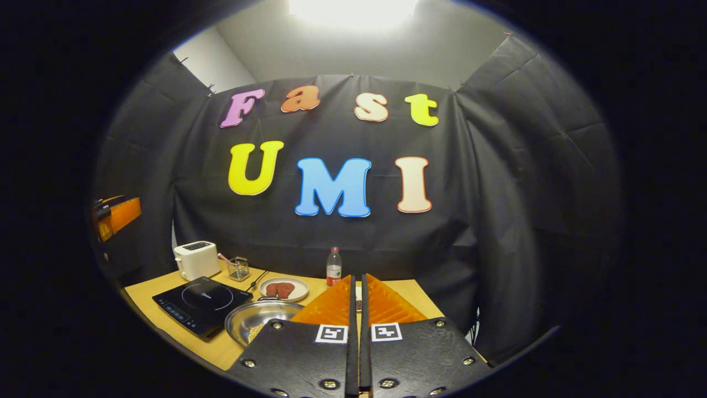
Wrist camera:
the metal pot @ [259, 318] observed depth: 333 millimetres.
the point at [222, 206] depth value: 767 millimetres.
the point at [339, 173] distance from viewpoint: 821 millimetres.
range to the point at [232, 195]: 778 millimetres.
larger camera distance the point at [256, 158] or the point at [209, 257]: The point at [256, 158].
